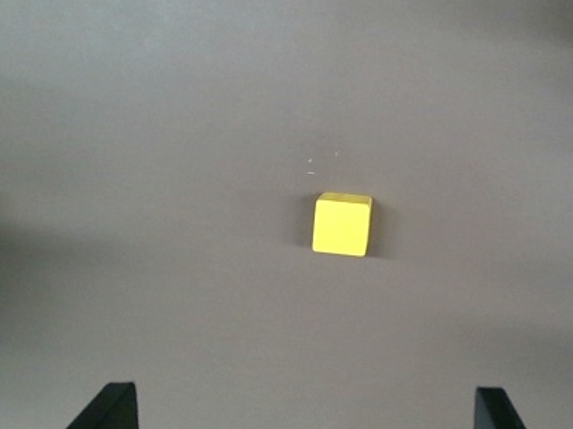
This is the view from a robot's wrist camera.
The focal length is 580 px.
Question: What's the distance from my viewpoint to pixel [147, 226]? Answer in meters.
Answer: Around 0.623 m

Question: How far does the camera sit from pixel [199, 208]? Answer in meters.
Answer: Around 0.608 m

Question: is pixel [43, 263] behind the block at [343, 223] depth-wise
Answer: Yep

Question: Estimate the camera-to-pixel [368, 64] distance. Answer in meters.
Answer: Around 0.545 m

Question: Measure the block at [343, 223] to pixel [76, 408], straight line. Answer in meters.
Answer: Around 0.391 m

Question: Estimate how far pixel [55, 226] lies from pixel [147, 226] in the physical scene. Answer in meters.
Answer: Around 0.103 m

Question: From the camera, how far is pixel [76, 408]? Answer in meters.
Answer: Around 0.683 m

